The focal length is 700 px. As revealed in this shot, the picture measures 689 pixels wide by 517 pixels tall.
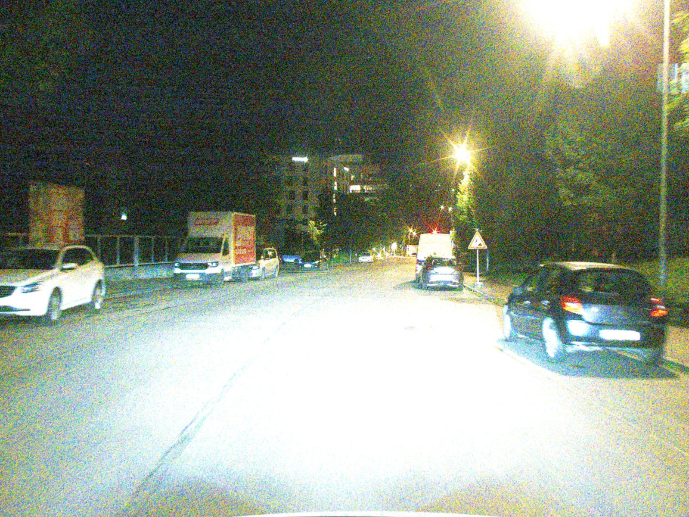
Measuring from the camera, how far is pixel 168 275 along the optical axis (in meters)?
34.5

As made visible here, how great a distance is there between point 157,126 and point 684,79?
30.6 m

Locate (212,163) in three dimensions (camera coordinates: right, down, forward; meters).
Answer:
(-7.10, -4.86, 37.11)

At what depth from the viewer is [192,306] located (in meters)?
19.4

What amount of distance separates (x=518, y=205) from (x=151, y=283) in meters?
19.9

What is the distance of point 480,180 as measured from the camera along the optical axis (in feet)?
129

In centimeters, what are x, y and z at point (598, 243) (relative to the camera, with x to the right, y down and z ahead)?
(1196, -68, 3288)

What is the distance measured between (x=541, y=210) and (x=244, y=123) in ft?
56.8

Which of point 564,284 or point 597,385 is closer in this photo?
point 597,385

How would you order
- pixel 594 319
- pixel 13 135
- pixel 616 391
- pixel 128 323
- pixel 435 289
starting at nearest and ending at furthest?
1. pixel 616 391
2. pixel 594 319
3. pixel 128 323
4. pixel 435 289
5. pixel 13 135

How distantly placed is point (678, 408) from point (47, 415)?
6.41 m

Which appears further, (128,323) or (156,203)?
(156,203)

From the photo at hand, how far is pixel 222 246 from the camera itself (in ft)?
98.0

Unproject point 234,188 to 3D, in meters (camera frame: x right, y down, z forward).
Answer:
(-5.98, -3.61, 37.71)

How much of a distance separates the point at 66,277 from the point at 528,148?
2853 centimetres

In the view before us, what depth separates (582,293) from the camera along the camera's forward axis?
34.1ft

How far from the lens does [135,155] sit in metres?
40.9

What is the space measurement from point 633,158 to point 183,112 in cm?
2465

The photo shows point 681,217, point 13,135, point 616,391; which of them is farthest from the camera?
point 681,217

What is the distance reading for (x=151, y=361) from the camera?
33.0ft

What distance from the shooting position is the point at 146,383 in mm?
8276

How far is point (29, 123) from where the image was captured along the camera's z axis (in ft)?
110

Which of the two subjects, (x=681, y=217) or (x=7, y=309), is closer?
(x=7, y=309)
